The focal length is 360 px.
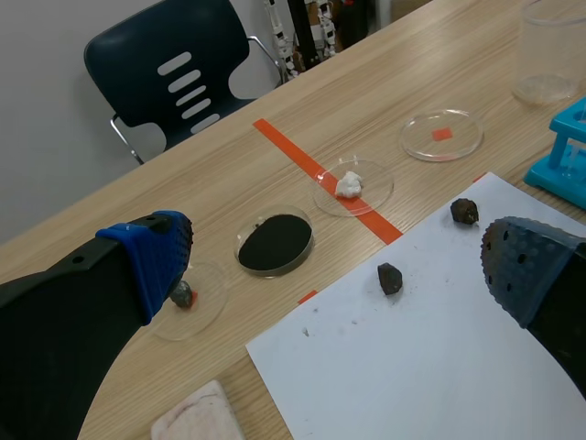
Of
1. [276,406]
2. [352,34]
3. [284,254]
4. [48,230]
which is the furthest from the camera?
[352,34]

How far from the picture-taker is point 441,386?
10.18 inches

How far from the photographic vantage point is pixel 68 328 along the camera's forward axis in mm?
69

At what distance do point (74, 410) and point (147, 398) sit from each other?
284 mm

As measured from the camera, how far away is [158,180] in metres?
0.541

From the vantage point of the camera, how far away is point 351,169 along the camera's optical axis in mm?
438

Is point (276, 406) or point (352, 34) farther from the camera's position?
point (352, 34)

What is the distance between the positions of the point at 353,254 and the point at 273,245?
0.087 meters

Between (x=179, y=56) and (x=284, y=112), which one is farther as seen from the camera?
(x=179, y=56)

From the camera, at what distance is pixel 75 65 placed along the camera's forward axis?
0.958 metres

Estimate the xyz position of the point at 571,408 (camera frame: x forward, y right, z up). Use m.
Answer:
(0.230, 0.178, -0.117)

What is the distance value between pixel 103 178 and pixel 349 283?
1043 mm

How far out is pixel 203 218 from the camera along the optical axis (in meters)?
0.454

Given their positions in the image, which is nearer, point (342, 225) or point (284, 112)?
point (342, 225)

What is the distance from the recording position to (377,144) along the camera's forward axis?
0.455 metres

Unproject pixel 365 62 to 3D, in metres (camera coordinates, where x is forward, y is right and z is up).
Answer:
(0.598, 0.116, 0.274)

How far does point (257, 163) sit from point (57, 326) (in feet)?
1.467

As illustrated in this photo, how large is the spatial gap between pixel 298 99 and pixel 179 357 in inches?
16.80

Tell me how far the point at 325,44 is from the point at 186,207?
114.6cm

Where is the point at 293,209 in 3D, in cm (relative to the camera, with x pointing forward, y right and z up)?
(42.0, -0.3, 2.0)

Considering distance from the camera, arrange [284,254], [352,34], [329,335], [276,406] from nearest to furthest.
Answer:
[276,406], [329,335], [284,254], [352,34]

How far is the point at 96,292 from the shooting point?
7.6 centimetres

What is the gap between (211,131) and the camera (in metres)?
0.593
